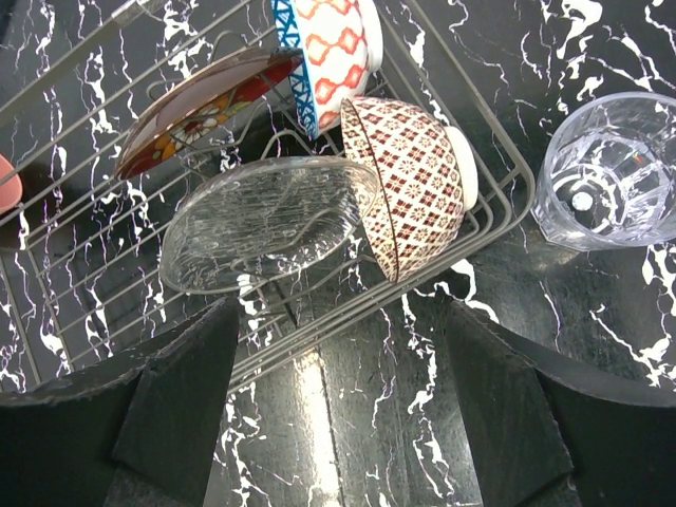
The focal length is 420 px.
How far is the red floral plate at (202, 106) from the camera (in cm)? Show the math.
Real size ≈ 12.3 cm
Edges: (120, 155), (285, 50)
Size in pixels = √((285 − 120)² + (155 − 50)²) = 196 px
Depth = focal length × real size ÷ size in pixels = 420 × 12.3 ÷ 196 = 26.4 cm
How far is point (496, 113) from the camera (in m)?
0.324
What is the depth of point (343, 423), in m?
0.326
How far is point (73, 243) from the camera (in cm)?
41.0
